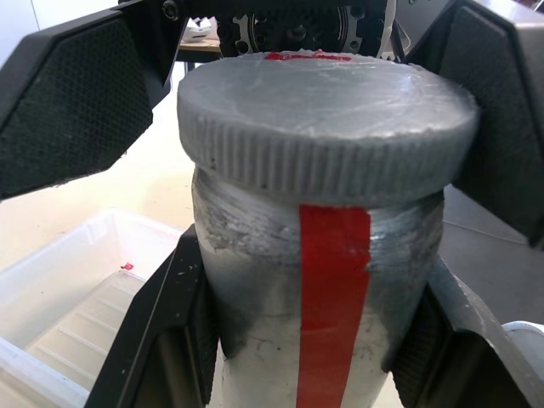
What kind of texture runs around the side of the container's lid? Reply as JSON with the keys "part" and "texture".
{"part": "side of the lid", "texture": "vertical ridges"}

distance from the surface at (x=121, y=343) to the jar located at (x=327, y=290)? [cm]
~3.7 cm

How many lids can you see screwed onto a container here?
Just one

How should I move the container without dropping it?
Grip its sides firmly and keep it upright.

